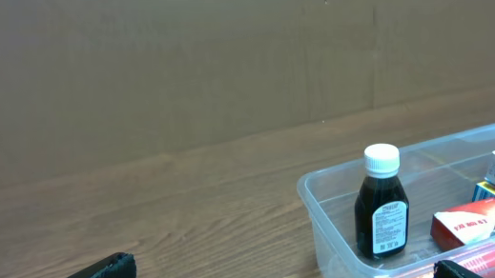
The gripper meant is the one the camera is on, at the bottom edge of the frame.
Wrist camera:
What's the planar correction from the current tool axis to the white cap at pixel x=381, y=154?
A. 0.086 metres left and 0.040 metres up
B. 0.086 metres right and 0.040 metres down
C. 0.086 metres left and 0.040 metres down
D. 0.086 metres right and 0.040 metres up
B
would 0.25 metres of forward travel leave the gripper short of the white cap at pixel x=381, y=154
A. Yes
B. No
B
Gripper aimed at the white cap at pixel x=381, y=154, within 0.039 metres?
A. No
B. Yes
A
